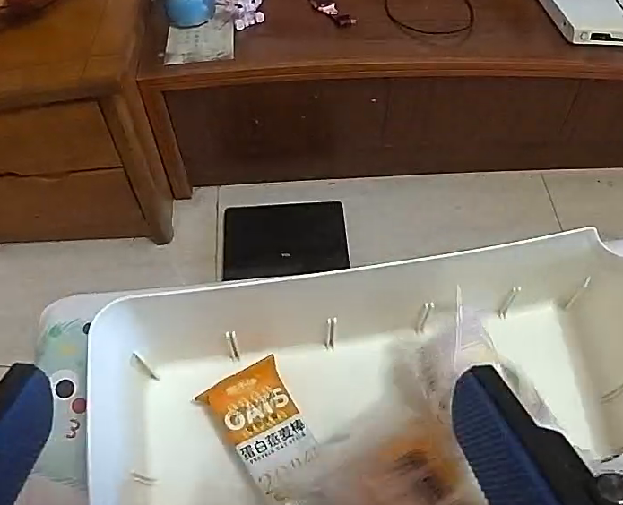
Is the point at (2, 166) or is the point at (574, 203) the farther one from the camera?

The more distant is the point at (574, 203).

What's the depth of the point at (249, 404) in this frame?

Around 30.3 centimetres.

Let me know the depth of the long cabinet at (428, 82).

Roughly 97.8 centimetres from the viewpoint.

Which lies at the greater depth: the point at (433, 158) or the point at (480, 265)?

Looks like the point at (433, 158).

